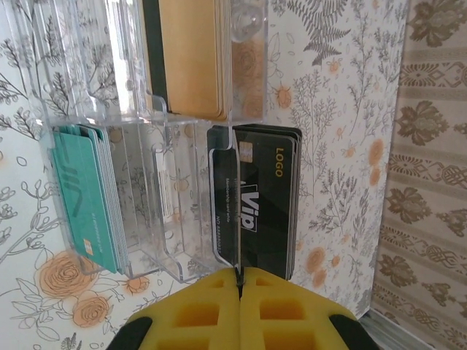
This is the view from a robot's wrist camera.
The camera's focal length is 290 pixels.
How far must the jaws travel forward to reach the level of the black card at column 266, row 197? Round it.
approx. 7 cm
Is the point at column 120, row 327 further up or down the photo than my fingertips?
down
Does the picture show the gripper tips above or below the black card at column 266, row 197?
below
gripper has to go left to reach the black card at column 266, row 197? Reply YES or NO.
NO
